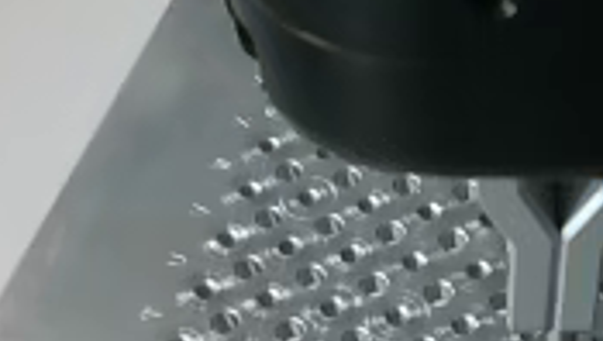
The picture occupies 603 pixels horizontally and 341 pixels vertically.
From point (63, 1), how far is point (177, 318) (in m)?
0.168

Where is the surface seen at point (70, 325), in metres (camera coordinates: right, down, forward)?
(-0.067, 0.046, 0.323)

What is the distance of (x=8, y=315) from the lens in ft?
1.083

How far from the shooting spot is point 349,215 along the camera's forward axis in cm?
33.0

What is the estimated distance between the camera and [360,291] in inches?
12.21

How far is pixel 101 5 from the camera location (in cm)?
42.9

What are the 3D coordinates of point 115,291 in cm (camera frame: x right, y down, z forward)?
(-5.5, 3.7, 32.8)

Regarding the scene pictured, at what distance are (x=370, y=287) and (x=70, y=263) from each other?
94 mm

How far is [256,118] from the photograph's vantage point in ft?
1.202

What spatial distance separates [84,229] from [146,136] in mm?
41

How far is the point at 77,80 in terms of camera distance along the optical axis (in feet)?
1.311

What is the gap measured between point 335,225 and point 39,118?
4.74 inches

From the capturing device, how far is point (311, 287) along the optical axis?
314 mm

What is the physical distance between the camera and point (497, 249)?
0.310 meters

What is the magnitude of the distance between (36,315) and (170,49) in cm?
11.6

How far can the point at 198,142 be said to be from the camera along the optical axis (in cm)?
36.4

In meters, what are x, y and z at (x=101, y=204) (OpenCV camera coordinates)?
(-0.063, 0.012, 0.354)

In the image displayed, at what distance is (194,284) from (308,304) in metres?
0.037
